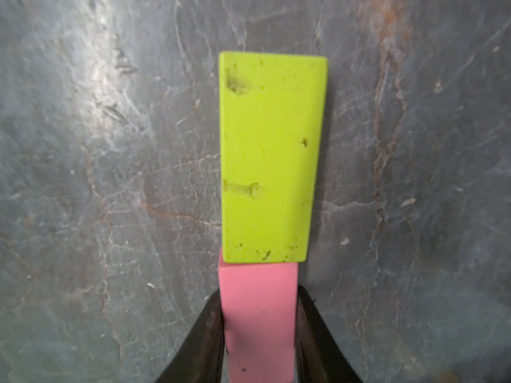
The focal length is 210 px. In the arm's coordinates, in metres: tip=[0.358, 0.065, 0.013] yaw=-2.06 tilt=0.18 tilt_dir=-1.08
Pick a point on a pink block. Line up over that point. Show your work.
Pink block: at (258, 331)
Where the gripper would land: (257, 307)
Offset right in the picture ~ -0.001 m
Offset up in the picture ~ 0.000 m
Picture right, in the arm's axes = (cos(yaw), sin(yaw)) = (cos(-2.06), sin(-2.06)) = (-0.470, -0.883)
Picture up, in the arm's axes = (-sin(yaw), cos(yaw)) = (0.883, -0.470)
Move = offset right * picture right + offset up * picture up = -0.001 * (-0.470, -0.883) + 0.000 * (0.883, -0.470) = (0.000, 0.001) m
New position = tip + move = (0.358, 0.065) + (0.000, 0.001) = (0.358, 0.066) m
Distance to move = sqrt(0.000**2 + 0.001**2) = 0.001 m
Already lined up (within 0.02 m)? 0.001 < 0.02, so yes
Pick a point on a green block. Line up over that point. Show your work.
Green block: at (270, 156)
Where the gripper would land: (257, 307)
Offset right in the picture ~ 0.001 m
Offset up in the picture ~ 0.065 m
Picture right, in the arm's axes = (cos(yaw), sin(yaw)) = (cos(-2.06), sin(-2.06)) = (-0.470, -0.883)
Picture up, in the arm's axes = (-sin(yaw), cos(yaw)) = (0.883, -0.470)
Move = offset right * picture right + offset up * picture up = 0.001 * (-0.470, -0.883) + 0.065 * (0.883, -0.470) = (0.057, -0.031) m
New position = tip + move = (0.358, 0.065) + (0.057, -0.031) = (0.415, 0.034) m
Distance to move = sqrt(0.057**2 + (-0.031)**2) = 0.065 m
Already lined up (within 0.02 m)? 0.065 >= 0.02, so no
